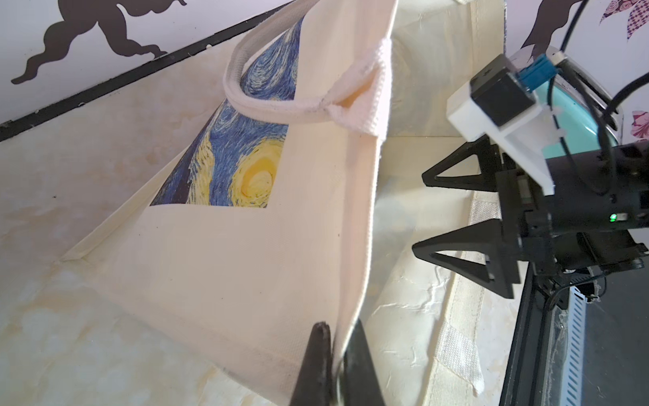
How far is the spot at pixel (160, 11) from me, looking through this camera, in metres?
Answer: 0.421 metres.
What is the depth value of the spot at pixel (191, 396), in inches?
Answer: 11.5 inches.
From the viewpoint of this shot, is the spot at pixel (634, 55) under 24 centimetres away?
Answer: No.
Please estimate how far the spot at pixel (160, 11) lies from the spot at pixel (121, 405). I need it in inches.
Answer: 19.7 inches.
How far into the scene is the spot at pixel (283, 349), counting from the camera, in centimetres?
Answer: 11.0 centimetres.
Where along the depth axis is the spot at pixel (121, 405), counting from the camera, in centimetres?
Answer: 27.4 centimetres.
